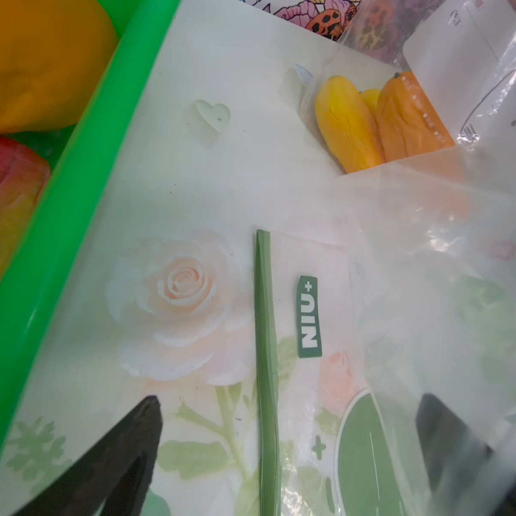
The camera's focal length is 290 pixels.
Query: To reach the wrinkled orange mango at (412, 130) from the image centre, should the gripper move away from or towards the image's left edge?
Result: Away from.
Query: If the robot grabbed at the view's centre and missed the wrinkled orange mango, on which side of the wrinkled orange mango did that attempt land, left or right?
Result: Left.
